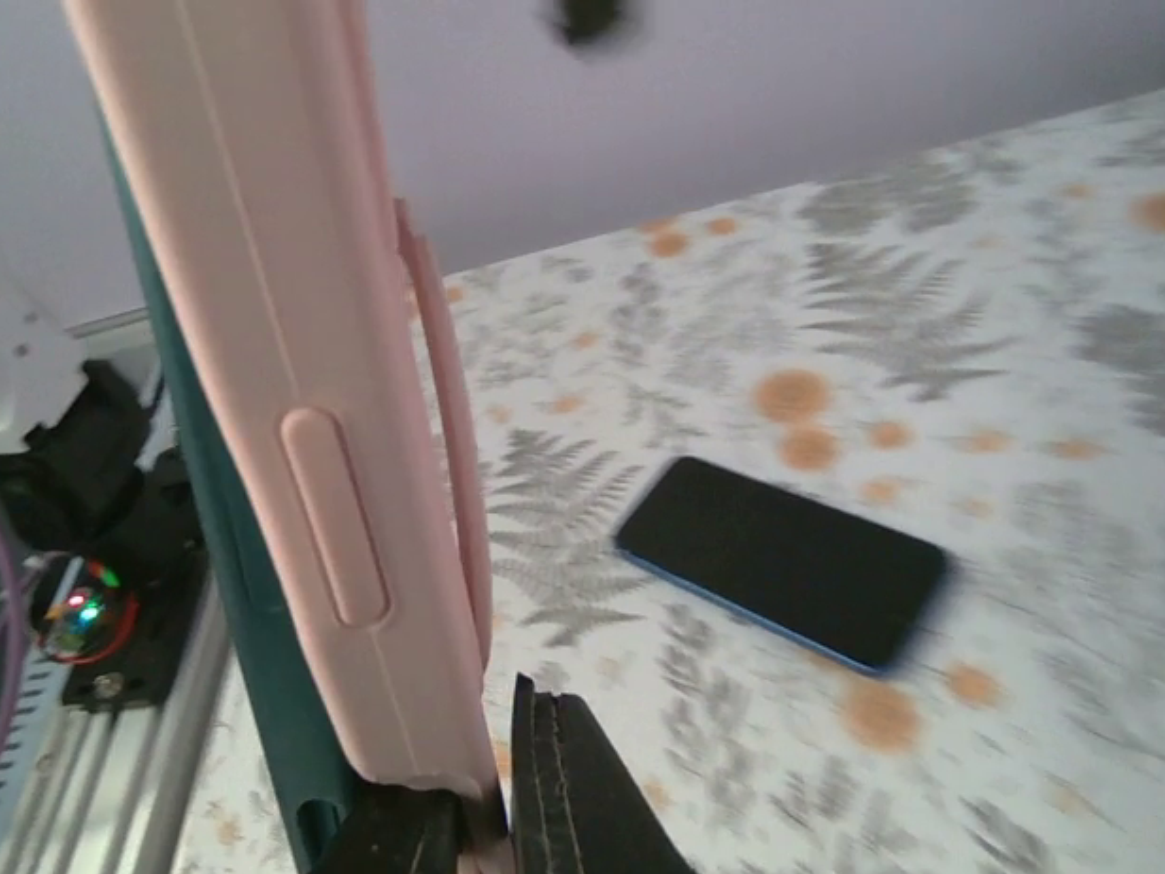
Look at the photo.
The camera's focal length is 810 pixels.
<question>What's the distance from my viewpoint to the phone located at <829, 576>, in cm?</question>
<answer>Approximately 36.5 cm.</answer>
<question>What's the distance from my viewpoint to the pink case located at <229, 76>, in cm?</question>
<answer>Approximately 4.0 cm.</answer>
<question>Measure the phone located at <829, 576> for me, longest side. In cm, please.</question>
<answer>It's about 14.0 cm long.</answer>
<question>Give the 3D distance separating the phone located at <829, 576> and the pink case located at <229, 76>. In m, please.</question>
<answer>~0.373 m</answer>
